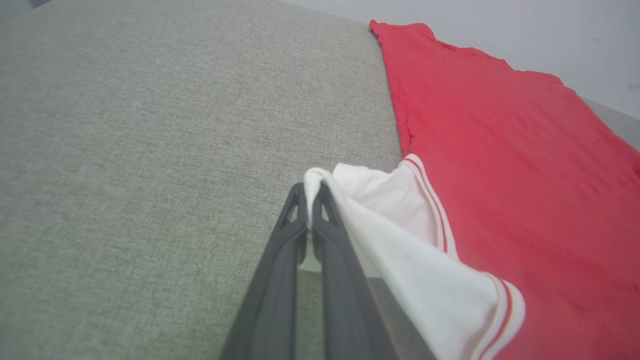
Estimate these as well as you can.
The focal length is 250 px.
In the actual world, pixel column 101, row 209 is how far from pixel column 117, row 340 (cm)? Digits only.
6.7
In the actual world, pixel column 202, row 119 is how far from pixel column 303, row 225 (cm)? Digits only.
13.6
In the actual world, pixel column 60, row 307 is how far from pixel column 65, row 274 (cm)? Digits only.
1.5
